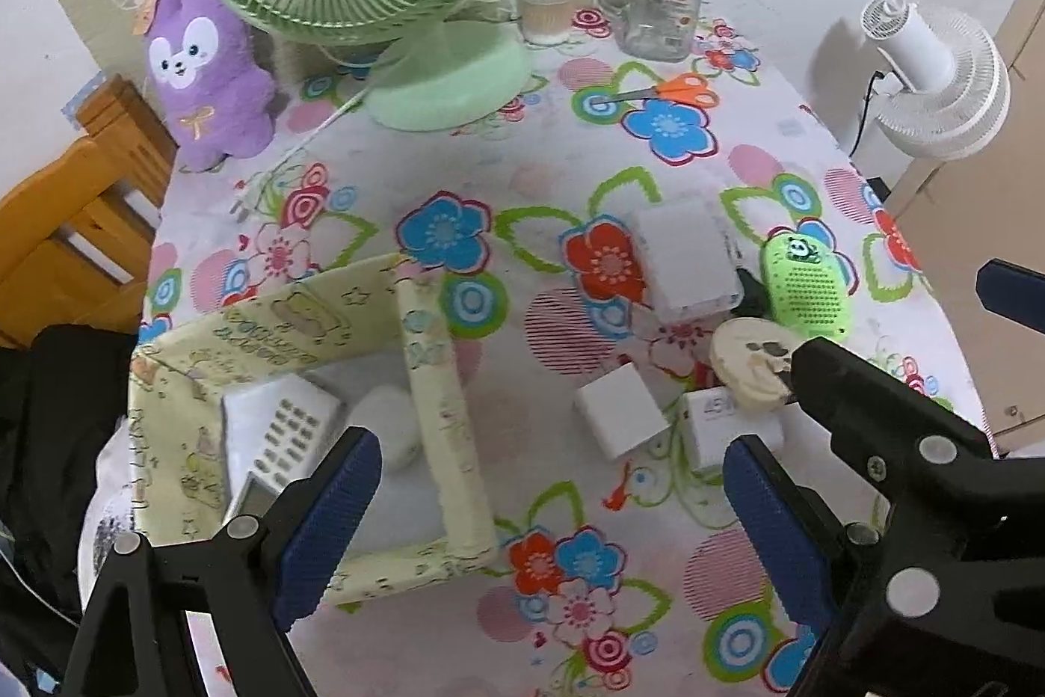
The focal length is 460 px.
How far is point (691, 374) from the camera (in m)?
0.288
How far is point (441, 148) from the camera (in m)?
0.378
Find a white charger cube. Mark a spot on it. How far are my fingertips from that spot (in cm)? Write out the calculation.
Where the fingertips would meet: pixel (547, 425), depth ≈ 13.1 cm
White charger cube: pixel (620, 413), depth ≈ 25.5 cm
Ahead = object depth − fingertip depth = 25.5 − 13.1 = 12.4 cm
Right of the fingertips ≈ 4.1 cm
Down from the fingertips ≈ 2.6 cm
Distance = √(ahead² + right² + down²) = √(12.4² + 4.1² + 2.6²) = 13.3 cm
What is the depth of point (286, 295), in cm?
21.1
